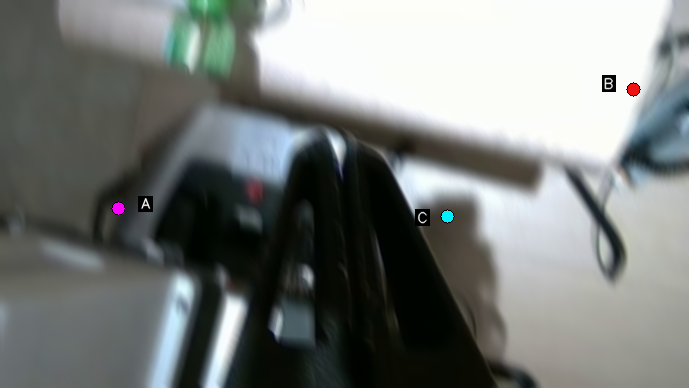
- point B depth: 44.8 centimetres
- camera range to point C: 122.4 centimetres
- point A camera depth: 96.4 centimetres
